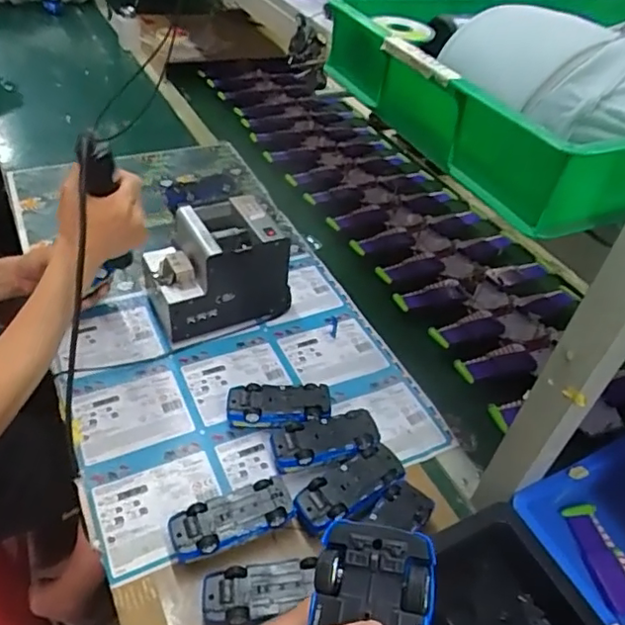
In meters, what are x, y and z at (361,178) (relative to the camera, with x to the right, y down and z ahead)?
(0.105, -0.289, 1.243)

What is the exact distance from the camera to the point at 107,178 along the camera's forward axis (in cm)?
62.4

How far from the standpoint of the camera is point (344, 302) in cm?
94.7

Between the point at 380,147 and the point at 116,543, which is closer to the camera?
the point at 116,543

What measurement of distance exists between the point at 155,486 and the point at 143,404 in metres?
0.12

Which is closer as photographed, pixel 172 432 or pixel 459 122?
pixel 459 122

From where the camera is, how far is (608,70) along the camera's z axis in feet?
1.89

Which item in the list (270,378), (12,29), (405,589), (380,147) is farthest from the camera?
(12,29)

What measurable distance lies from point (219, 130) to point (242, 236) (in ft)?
2.07

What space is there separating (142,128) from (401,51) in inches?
39.06

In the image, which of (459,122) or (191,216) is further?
(191,216)

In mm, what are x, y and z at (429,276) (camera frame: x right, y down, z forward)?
(202, -62, 994)

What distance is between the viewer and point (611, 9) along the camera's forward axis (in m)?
1.00

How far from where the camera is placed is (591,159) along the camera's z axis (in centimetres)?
42.2

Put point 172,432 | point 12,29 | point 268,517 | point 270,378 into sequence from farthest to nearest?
point 12,29, point 270,378, point 172,432, point 268,517

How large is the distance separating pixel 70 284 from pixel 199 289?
0.20 meters

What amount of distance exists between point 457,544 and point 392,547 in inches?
13.18

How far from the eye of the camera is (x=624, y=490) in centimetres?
73.6

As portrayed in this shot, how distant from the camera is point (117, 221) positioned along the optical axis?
2.150 feet

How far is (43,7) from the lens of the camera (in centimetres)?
169.9

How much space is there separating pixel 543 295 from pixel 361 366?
0.39 meters

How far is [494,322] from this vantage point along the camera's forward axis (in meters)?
0.93

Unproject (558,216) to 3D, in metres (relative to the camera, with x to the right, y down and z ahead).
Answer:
(0.193, -0.076, 0.454)
